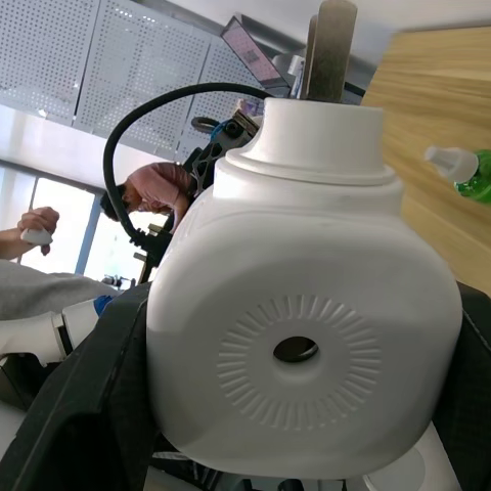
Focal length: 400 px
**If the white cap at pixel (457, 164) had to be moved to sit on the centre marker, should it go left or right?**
left

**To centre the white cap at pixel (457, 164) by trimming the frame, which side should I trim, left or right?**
left

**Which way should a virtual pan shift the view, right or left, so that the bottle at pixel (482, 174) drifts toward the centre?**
right

